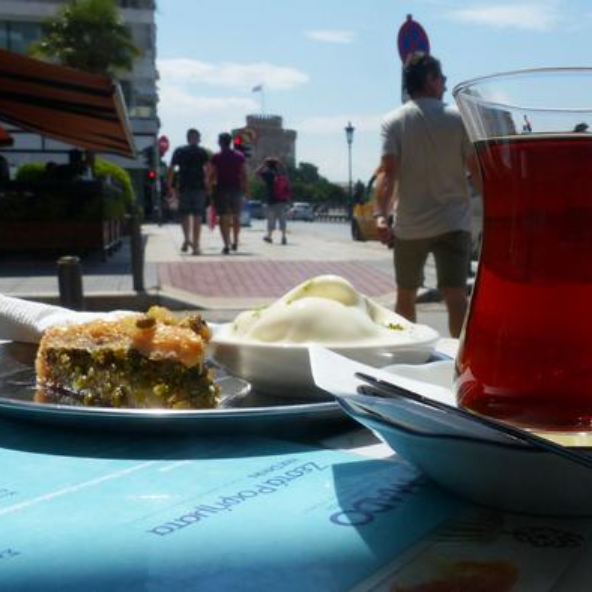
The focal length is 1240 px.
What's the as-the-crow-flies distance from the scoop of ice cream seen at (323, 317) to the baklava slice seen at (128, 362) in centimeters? About 7.8 cm apart.
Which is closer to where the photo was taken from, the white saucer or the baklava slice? The white saucer, by the look of it.
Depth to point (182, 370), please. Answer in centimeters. It's roughly 44.6 cm from the lens.
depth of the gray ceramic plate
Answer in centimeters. Somewhere near 47.2 cm.
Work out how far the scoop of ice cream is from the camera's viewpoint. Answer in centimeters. 48.2 cm from the camera.
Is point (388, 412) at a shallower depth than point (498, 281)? Yep
